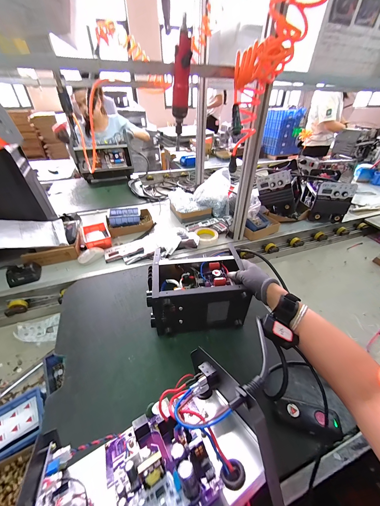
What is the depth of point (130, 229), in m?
0.898
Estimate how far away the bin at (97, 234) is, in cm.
83.7
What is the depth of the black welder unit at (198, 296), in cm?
53.3
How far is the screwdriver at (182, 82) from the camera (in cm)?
47.4
